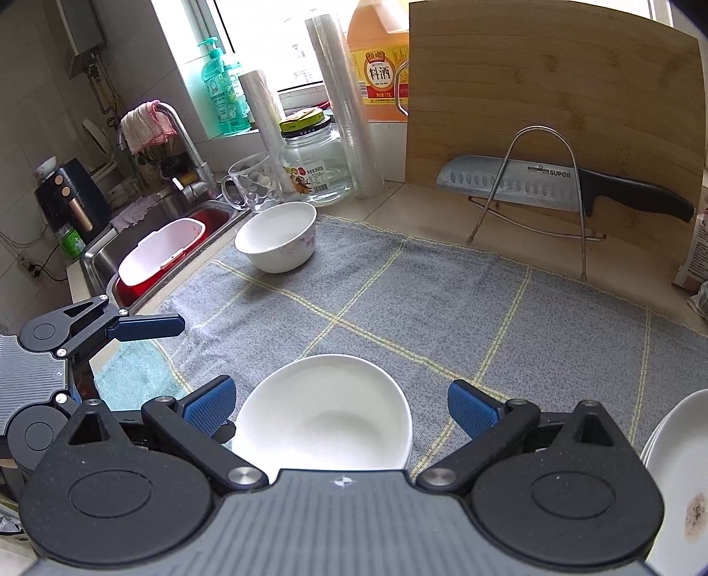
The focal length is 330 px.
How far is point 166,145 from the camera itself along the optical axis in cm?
88.7

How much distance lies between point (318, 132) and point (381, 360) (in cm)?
35.7

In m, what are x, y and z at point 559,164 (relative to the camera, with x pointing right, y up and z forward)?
(0.214, 0.137, 0.252)

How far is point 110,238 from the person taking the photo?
0.866 m

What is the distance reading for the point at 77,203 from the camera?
78.9 centimetres

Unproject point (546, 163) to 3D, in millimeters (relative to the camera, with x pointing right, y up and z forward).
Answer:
(203, 140, 261)

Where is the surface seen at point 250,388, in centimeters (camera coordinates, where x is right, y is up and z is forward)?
(-8.9, -8.2, 30.5)

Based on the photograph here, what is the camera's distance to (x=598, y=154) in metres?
0.224

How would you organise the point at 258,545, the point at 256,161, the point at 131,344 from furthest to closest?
the point at 256,161
the point at 131,344
the point at 258,545

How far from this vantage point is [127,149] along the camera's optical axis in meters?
0.626

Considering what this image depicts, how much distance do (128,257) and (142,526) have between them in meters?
0.752

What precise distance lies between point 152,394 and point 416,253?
35.2 centimetres

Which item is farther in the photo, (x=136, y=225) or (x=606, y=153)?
(x=136, y=225)

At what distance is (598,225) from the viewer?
0.829 ft

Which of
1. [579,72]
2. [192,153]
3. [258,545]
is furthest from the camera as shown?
[192,153]

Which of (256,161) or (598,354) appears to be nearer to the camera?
(598,354)

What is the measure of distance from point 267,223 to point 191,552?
44.2 centimetres

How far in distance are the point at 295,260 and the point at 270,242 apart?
75mm

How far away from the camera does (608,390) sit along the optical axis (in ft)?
0.658

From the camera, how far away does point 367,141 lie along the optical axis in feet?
1.463

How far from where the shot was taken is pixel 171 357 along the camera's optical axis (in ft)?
1.183

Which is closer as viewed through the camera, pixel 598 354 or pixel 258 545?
pixel 258 545

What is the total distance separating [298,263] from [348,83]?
0.262 metres
